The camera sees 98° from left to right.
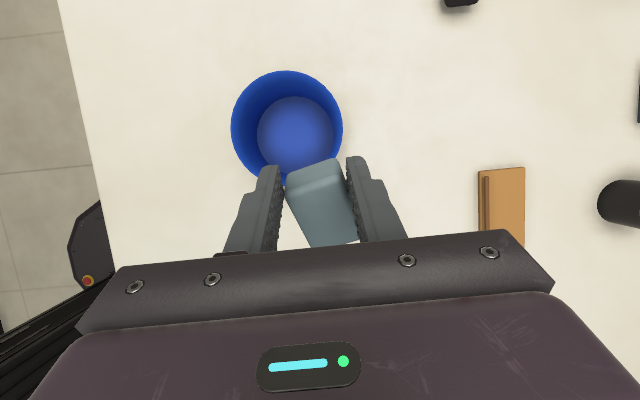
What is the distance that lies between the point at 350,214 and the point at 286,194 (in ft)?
0.129

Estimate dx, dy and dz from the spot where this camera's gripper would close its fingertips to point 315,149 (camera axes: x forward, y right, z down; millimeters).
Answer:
(389, -5, -86)

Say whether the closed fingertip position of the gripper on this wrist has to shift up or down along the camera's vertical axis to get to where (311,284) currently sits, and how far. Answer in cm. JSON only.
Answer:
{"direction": "down", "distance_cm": 3.5}

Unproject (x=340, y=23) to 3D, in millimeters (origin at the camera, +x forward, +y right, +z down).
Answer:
(523, 39, -333)

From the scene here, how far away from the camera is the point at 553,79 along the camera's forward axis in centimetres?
53.1

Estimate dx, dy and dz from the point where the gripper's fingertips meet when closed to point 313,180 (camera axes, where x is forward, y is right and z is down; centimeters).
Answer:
(-0.9, 0.0, 0.3)

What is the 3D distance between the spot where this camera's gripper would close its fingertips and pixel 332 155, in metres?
0.280

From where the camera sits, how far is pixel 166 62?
53.9 cm

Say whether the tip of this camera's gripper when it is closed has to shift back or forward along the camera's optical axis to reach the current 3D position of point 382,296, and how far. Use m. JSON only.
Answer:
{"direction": "back", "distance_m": 0.101}

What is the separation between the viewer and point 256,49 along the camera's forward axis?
532 millimetres

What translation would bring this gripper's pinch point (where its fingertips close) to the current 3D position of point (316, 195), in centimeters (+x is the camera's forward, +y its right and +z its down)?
(-0.9, 0.2, 1.2)

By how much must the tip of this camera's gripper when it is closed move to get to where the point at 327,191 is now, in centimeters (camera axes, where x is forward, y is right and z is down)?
(-1.0, 0.8, 1.0)

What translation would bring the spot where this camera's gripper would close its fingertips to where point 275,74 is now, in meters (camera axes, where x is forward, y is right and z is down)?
(0.253, -0.063, -0.174)

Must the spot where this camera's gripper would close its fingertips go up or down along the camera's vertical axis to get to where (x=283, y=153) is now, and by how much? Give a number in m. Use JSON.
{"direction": "up", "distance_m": 0.079}

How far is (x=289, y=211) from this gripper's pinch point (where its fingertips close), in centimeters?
42.1

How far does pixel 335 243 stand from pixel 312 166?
0.165ft

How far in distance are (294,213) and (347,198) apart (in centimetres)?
3.2

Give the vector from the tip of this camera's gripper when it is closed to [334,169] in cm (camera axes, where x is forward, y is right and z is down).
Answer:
(-0.7, 1.2, -0.3)

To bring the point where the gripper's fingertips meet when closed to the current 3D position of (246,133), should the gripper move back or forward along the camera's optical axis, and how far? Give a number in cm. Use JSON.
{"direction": "forward", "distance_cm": 31.4}

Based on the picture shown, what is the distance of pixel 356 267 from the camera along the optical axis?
0.231ft
